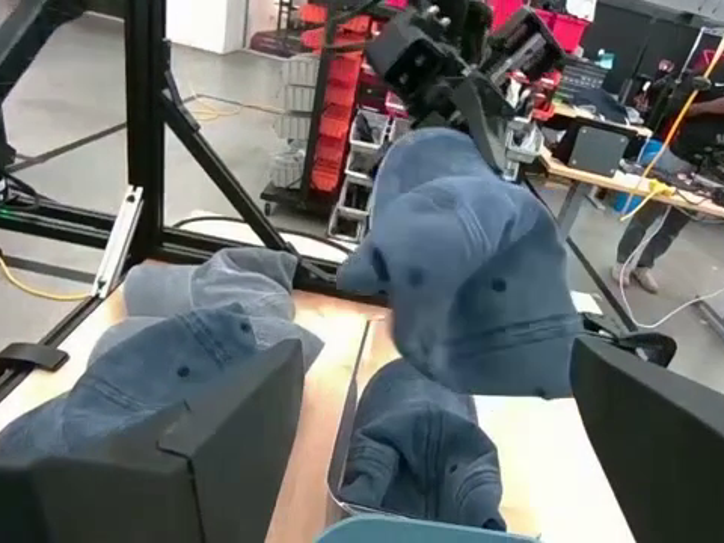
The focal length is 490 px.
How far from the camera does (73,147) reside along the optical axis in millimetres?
3101

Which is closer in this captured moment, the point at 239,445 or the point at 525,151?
the point at 239,445

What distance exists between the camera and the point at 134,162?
2.099ft

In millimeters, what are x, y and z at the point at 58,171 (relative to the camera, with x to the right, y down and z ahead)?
(-1701, -563, 2799)

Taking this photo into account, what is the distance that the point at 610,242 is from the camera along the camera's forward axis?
3.54 m

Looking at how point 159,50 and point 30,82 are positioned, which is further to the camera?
point 30,82

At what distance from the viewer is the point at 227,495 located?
70mm

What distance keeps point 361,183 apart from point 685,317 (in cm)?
215.0

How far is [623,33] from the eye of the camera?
431.8 cm

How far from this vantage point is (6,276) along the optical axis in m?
1.94

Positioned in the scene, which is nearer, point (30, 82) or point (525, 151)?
point (525, 151)

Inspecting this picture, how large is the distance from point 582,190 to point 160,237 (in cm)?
233.3

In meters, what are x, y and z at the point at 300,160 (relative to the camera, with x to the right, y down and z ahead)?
(-0.354, -0.650, 2.877)

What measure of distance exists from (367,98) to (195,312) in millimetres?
2207

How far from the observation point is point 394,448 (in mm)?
379

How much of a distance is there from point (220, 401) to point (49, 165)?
11.005 ft

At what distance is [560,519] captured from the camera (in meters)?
0.46

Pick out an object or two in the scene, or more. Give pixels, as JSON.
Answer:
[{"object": "denim hat", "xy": [483, 258]}]
